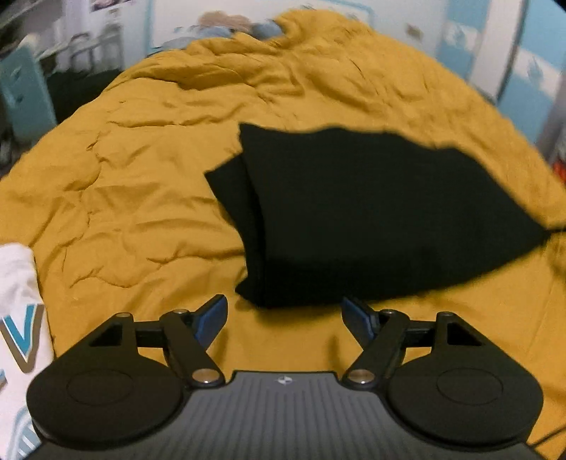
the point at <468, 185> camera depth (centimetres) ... 35.8
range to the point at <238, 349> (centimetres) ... 17.3
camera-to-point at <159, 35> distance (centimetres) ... 119.6
